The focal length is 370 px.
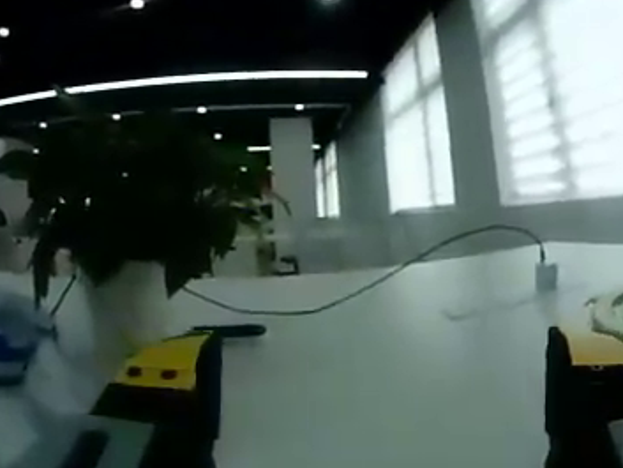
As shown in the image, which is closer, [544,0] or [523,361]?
[523,361]

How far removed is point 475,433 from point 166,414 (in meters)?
0.234

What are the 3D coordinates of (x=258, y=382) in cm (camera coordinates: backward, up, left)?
(-36.9, -15.6, 6.0)

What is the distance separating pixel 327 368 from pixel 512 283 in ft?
1.545

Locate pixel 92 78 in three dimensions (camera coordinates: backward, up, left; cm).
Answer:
(-385.2, 179.4, 287.6)

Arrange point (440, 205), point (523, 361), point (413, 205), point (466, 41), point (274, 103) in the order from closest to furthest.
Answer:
point (523, 361) → point (466, 41) → point (440, 205) → point (413, 205) → point (274, 103)

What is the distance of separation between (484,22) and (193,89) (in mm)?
3867

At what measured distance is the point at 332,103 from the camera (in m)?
5.426

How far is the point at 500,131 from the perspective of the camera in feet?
6.967

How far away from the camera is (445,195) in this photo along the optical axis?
9.832 feet

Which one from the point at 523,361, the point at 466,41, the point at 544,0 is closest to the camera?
the point at 523,361

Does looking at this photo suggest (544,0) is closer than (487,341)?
No

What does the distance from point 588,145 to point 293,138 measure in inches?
188.22

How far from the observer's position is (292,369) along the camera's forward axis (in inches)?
15.61

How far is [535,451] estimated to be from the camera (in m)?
0.181

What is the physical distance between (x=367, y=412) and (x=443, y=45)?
3.170 meters

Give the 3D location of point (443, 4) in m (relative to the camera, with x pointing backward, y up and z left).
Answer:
(-2.630, 1.975, -1.092)

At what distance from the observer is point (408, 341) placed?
0.449 meters

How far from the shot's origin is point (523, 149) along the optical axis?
190.4cm

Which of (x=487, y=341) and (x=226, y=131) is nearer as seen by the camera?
(x=487, y=341)

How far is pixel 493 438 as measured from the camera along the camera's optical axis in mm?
212

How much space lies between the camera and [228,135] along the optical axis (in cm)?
571.6

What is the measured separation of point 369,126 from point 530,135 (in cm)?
335.7
